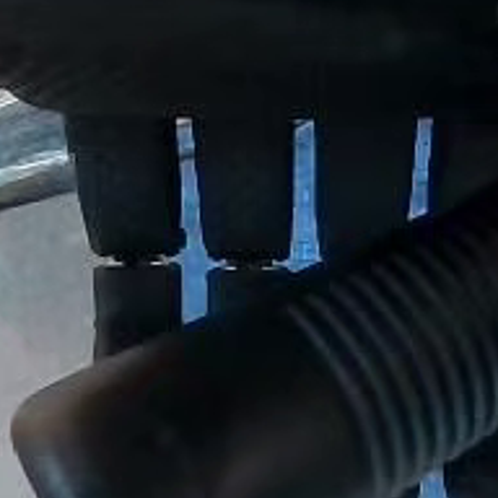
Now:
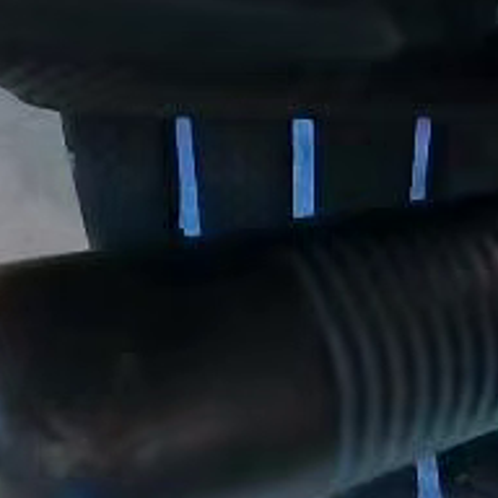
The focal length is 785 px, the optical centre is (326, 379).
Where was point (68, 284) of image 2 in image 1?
on the gripper
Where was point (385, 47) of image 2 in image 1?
on the gripper
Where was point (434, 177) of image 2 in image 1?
on the gripper
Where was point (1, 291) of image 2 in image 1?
on the gripper
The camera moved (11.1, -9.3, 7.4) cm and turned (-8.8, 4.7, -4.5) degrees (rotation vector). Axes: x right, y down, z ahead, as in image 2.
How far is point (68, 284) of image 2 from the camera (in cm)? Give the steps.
Same point in image 1: it moves with the camera, so can't triangulate
Depth by eye ≈ 7.2 cm
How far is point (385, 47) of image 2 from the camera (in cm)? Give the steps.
Same point in image 1: it moves with the camera, so can't triangulate
Depth by eye ≈ 6.6 cm
